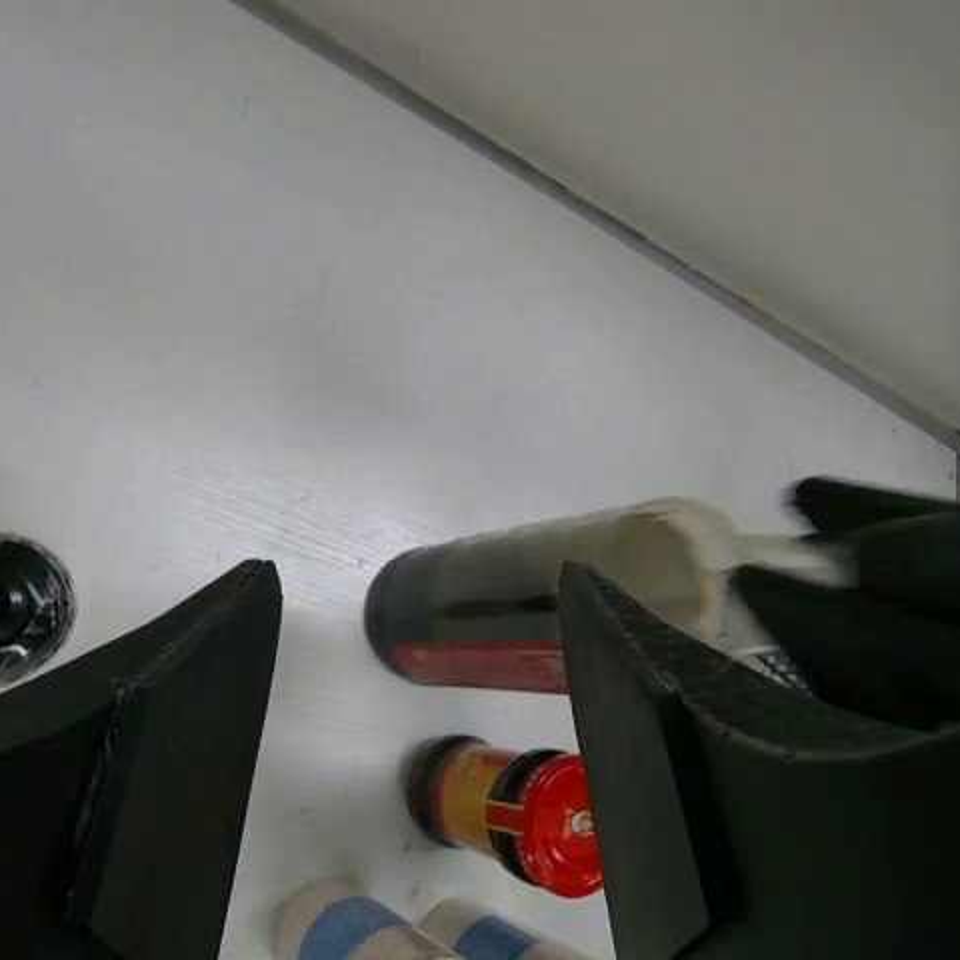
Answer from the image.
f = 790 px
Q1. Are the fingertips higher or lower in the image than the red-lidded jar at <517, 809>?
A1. Higher.

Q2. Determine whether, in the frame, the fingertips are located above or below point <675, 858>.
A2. Above.

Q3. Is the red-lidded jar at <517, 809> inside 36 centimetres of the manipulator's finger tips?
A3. Yes.

